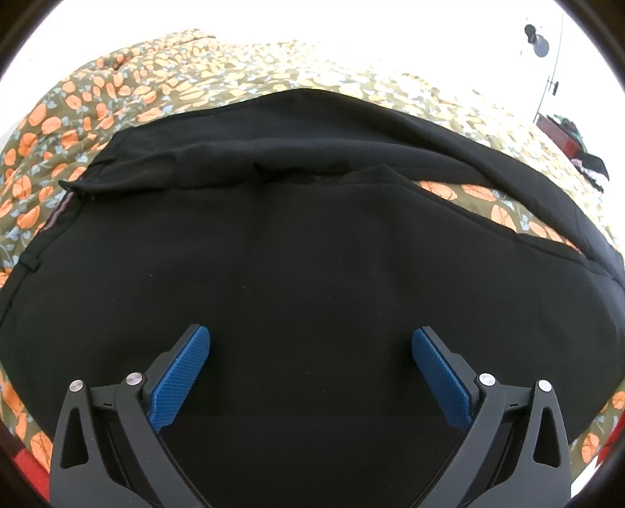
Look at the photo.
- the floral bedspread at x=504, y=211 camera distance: 17.0 cm
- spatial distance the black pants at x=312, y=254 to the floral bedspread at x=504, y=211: 19.6 cm
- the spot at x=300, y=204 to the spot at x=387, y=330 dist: 8.7 cm
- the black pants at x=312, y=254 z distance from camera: 12.1 cm
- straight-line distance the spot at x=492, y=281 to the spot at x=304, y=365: 12.0 cm
